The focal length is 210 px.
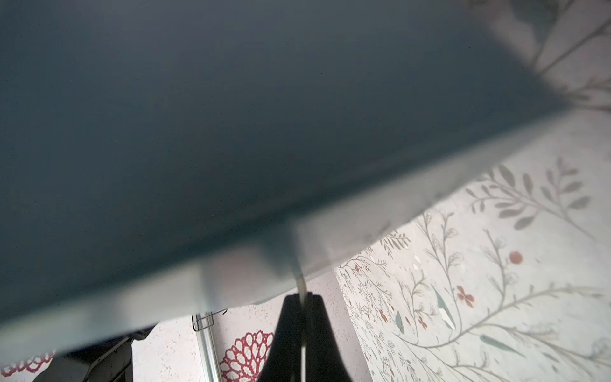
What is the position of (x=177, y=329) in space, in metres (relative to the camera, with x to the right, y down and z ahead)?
(-0.335, 0.354, 0.568)

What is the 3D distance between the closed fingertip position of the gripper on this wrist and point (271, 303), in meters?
0.59

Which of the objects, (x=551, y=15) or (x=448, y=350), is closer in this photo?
(x=551, y=15)

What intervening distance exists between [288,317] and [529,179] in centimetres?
12.3

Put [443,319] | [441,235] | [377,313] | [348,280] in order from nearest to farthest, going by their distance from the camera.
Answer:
1. [441,235]
2. [443,319]
3. [377,313]
4. [348,280]

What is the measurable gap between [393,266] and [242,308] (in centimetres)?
50.6

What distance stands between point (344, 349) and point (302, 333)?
0.66 m

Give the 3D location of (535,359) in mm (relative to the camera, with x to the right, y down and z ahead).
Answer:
(133, 92, 122)

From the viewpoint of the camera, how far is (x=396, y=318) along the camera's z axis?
0.916ft

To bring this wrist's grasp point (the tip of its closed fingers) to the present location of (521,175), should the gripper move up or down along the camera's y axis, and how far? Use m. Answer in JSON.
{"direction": "up", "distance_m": 0.056}

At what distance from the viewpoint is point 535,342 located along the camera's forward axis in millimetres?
119

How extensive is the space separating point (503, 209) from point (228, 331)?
0.67m

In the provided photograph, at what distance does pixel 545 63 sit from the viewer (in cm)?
8.4

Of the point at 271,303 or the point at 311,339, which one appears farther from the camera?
the point at 271,303

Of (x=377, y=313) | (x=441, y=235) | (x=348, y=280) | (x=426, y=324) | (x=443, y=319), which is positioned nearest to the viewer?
(x=441, y=235)

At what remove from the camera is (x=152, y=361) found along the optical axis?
54.5 centimetres

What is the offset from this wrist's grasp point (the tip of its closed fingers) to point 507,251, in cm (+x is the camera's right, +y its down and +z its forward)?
(11.4, -1.7, 2.4)

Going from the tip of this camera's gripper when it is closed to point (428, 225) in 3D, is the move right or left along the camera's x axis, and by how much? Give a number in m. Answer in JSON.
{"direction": "right", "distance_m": 0.101}

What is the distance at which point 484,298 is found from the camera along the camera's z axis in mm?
142

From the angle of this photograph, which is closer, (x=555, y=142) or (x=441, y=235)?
(x=555, y=142)

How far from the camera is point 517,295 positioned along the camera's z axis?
0.12m

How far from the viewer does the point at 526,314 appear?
11.9 cm

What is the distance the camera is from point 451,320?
180 mm

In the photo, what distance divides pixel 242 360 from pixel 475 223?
656 mm

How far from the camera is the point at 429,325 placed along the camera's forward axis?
21.3 centimetres

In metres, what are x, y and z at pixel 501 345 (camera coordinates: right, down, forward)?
(0.131, 0.098, 0.141)

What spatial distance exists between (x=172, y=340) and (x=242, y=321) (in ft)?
0.59
